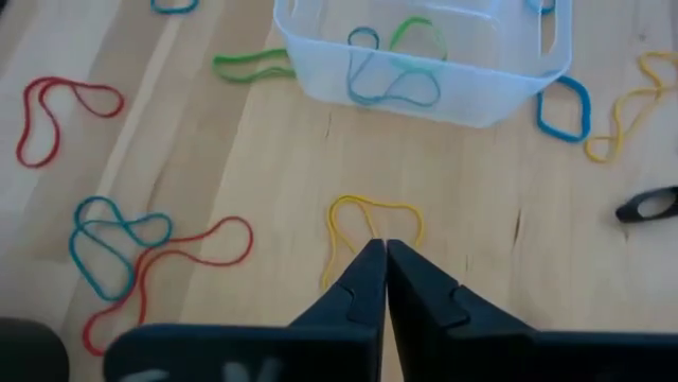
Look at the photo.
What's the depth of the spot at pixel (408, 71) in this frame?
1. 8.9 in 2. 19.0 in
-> 1
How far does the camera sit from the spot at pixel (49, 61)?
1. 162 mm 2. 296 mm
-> 2
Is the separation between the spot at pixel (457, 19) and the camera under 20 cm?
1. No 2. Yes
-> 1
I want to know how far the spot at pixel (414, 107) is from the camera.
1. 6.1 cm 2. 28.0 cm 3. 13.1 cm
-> 2
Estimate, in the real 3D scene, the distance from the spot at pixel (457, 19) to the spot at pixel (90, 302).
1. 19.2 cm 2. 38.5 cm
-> 2
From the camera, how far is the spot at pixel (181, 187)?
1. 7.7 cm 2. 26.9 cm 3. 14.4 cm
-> 2
